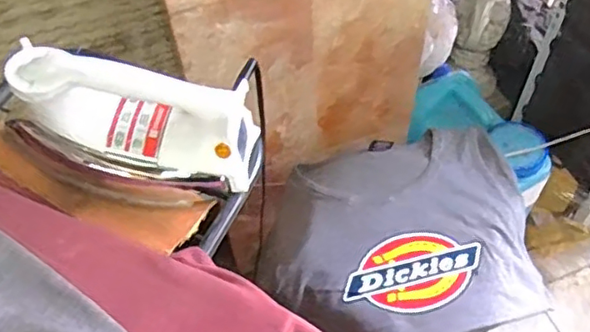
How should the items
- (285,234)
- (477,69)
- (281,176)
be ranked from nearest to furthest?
(285,234), (281,176), (477,69)

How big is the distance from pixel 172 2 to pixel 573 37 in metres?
0.999

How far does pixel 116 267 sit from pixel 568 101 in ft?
4.200

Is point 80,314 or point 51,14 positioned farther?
point 51,14

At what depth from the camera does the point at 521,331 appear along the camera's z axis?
134.3cm

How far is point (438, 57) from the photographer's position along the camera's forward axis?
122.7 centimetres

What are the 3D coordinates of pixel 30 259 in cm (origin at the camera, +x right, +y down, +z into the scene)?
(-21.9, 7.8, 52.0)

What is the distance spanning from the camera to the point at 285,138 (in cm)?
108.6

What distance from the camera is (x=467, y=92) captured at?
122.9 centimetres

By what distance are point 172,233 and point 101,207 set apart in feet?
0.233

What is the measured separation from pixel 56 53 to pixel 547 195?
3.842 feet

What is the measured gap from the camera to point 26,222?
55.5 centimetres

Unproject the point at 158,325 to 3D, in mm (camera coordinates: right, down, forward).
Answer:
(-114, 135, 515)

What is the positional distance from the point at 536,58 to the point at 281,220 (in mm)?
724

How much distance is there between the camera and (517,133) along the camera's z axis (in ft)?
3.782

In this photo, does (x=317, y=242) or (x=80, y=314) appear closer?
(x=80, y=314)

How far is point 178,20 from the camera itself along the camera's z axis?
812mm

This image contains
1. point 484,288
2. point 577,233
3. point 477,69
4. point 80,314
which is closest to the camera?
point 80,314

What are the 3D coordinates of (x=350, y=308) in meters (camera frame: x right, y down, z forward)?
(0.085, 0.217, 0.912)

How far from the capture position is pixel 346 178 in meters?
1.041

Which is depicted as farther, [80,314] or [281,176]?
[281,176]

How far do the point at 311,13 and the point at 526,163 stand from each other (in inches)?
20.61

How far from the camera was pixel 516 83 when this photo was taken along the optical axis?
146.9 centimetres
